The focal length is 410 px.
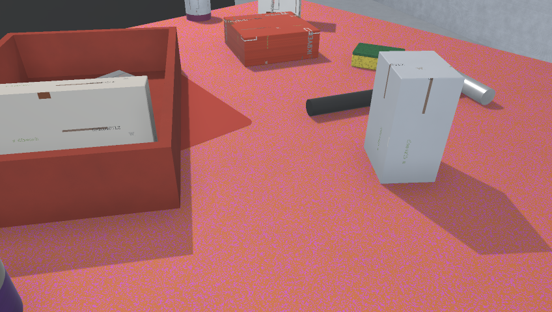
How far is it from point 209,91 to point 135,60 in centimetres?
15.2

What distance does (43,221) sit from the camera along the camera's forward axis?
398 mm

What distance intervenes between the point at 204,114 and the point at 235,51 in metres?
0.24

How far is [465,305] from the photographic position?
1.080 ft

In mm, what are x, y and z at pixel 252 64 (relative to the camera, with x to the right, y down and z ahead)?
(-43, -166, 743)

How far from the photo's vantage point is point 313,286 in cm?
34.2

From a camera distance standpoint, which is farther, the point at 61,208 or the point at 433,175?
the point at 433,175

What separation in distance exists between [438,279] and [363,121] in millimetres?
278

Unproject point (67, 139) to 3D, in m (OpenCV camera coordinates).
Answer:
(-0.233, -0.019, 0.456)

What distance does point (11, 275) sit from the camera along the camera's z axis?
0.35 metres

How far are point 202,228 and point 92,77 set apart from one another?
0.42 metres

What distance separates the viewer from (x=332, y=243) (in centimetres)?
38.3

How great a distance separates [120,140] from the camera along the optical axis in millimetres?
468

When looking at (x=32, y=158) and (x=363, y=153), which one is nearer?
(x=32, y=158)

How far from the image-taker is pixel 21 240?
38.0 centimetres

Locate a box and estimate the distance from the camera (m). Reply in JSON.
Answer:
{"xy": [411, 115], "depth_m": 0.412}

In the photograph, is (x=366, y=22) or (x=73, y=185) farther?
(x=366, y=22)

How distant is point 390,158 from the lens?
44.0 cm
